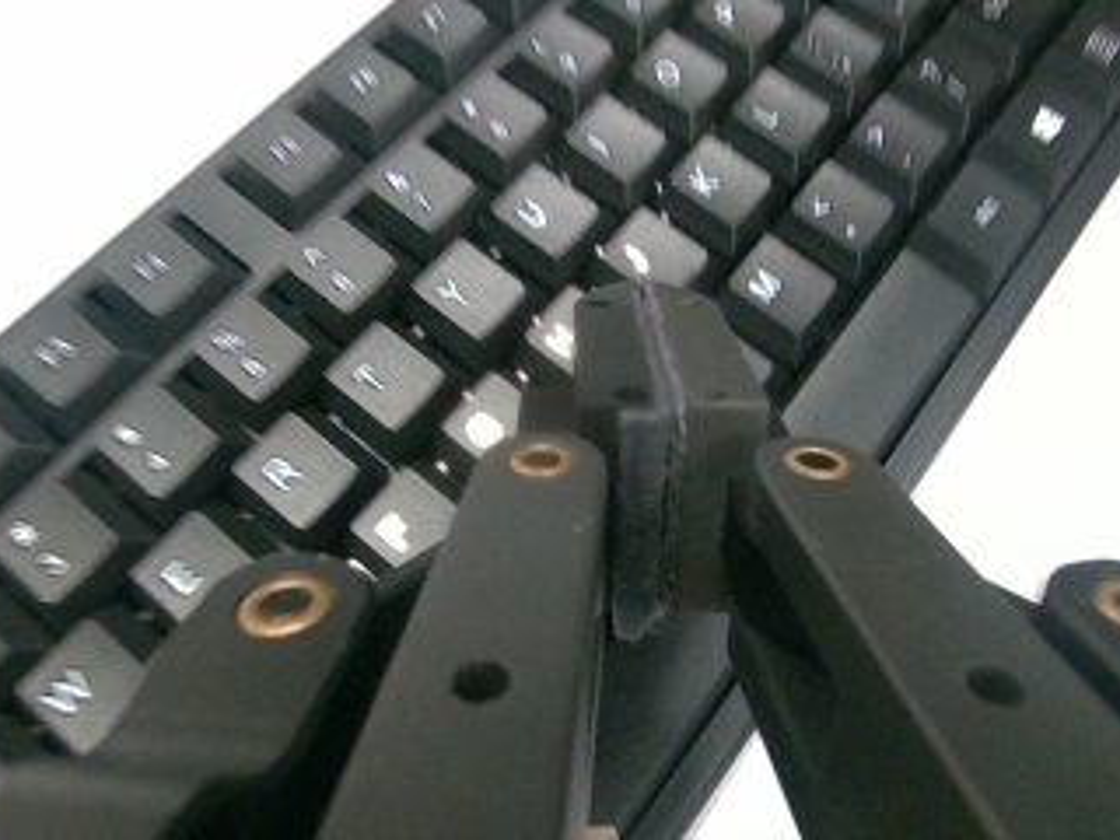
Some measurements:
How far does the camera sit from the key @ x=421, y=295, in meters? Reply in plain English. Looking through the camera, the key @ x=421, y=295 is about 0.12 meters away.
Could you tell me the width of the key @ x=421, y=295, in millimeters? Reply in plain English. The width across the key @ x=421, y=295 works out to 17 millimeters.
